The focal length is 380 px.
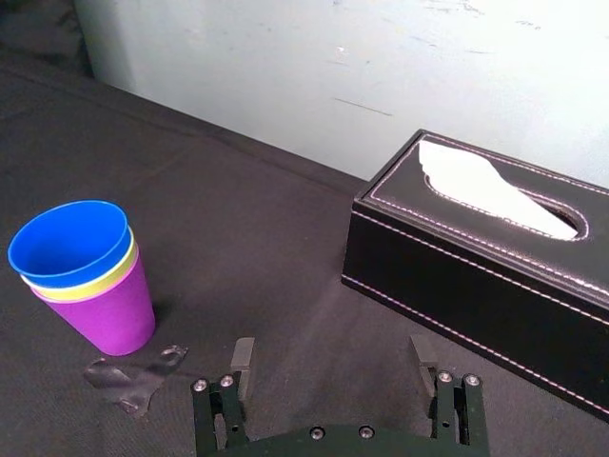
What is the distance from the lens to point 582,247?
0.24m

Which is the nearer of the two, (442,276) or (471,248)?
(471,248)

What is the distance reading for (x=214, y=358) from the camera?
27.7 cm

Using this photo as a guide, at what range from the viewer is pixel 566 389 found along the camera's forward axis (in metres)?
0.25

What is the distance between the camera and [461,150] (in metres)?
0.29

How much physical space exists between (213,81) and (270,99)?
0.17 meters

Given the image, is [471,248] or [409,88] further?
[409,88]

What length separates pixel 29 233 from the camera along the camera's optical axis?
224mm

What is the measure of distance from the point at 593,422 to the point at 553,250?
0.12 meters

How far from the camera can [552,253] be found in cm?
23.2

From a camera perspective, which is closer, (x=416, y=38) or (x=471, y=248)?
(x=471, y=248)

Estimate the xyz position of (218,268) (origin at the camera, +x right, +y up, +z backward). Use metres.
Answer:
(-0.081, -0.031, -0.338)

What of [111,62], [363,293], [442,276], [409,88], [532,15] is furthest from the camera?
[111,62]

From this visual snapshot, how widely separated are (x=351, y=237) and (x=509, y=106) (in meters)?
0.40

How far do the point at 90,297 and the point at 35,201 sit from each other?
0.26m

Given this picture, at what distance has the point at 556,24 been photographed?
45.3cm

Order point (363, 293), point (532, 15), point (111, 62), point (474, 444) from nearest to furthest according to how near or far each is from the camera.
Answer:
point (474, 444), point (363, 293), point (532, 15), point (111, 62)

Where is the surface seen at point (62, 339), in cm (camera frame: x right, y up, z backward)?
(-18.9, -8.1, -28.5)

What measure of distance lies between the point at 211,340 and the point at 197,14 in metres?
0.73

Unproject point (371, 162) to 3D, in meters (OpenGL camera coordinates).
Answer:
(0.123, 0.140, -0.729)

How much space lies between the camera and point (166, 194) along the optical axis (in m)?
0.41

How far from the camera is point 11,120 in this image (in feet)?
1.69

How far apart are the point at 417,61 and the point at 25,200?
0.55m
